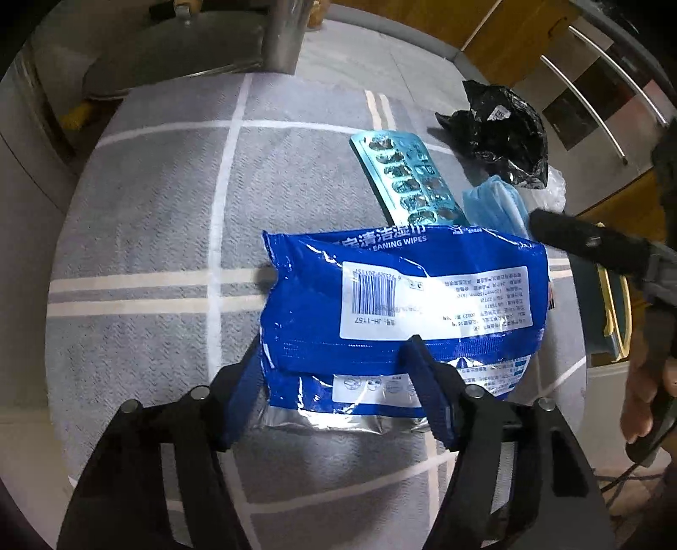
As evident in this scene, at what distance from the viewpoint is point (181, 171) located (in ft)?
0.45

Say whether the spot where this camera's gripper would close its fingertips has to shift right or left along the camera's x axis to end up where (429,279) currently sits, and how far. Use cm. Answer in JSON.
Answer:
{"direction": "right", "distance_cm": 5.0}

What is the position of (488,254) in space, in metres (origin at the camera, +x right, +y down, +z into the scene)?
(0.085, -0.012, 0.126)

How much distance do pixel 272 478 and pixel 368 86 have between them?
2.742 ft

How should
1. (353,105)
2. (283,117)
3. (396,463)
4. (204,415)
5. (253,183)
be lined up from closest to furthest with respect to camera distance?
1. (204,415)
2. (396,463)
3. (253,183)
4. (283,117)
5. (353,105)

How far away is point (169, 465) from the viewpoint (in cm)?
8.7

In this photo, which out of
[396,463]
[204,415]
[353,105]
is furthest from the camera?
[353,105]

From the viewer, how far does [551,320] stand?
19.4 cm

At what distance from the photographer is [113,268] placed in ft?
0.35

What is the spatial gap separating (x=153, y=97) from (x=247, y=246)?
0.596 ft

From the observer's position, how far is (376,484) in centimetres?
11.3

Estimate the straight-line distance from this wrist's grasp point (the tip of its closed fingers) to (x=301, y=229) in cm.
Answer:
6.8

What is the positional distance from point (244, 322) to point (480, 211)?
0.16 meters

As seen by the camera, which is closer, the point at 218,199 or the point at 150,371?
the point at 150,371

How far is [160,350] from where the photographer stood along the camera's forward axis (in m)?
0.10

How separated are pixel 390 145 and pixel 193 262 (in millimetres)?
164

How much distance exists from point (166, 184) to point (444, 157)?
0.755 ft

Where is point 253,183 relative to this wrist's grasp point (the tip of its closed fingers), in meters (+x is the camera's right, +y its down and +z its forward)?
(-0.050, -0.093, 0.017)

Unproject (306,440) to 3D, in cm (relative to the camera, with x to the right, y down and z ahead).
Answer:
(-1.4, 8.3, 11.3)

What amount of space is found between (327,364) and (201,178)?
13.1cm

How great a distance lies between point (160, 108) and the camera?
0.471ft

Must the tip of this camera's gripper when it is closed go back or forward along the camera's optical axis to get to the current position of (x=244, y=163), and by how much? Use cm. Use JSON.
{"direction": "forward", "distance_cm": 2.0}

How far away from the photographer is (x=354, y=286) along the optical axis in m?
0.12

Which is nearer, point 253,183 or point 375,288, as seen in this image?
point 375,288

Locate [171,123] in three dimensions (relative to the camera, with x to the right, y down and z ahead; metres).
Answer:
(-0.124, -0.117, 0.143)

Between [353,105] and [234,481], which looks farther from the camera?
[353,105]

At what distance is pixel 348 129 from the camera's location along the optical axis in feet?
0.60
